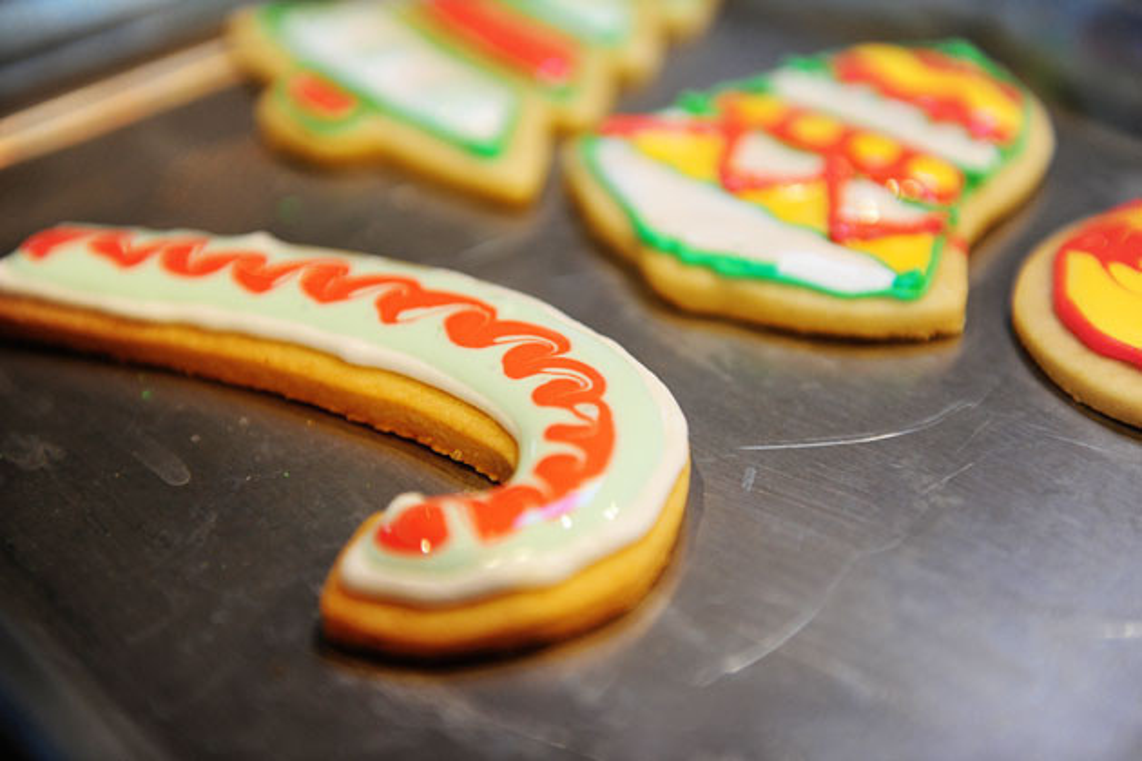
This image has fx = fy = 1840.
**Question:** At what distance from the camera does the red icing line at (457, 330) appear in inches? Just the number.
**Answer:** 10.1

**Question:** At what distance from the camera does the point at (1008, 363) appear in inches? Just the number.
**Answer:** 10.5

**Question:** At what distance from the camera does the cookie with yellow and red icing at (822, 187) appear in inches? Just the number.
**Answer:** 11.3

